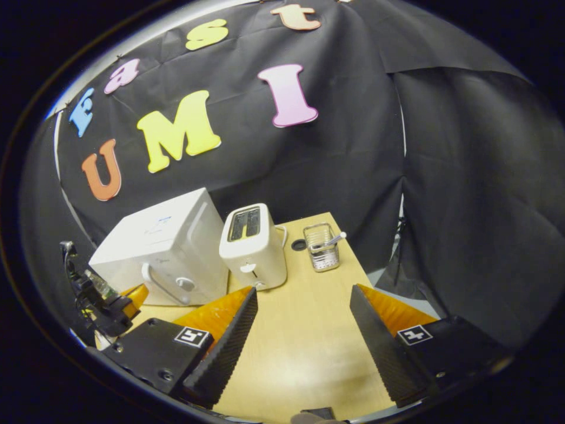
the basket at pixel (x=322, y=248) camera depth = 433 millimeters
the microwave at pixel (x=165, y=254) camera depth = 311 millimeters
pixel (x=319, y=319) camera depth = 338 millimeters
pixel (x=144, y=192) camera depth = 685 millimeters
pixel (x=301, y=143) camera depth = 677 millimeters
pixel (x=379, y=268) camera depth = 1091 millimeters
